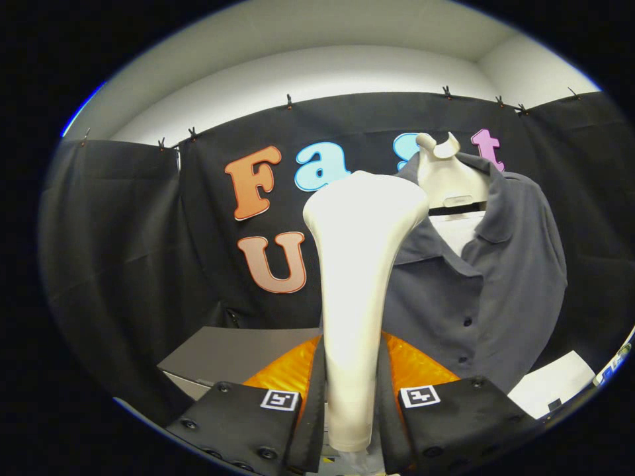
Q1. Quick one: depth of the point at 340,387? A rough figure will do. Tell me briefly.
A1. 10 cm or so.

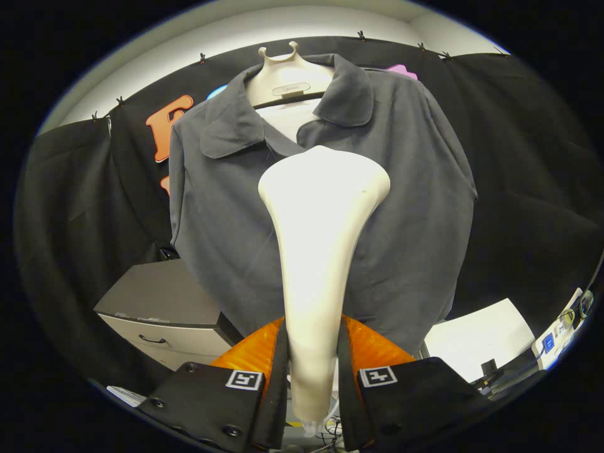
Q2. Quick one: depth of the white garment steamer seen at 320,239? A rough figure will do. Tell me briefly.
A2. 12 cm or so.

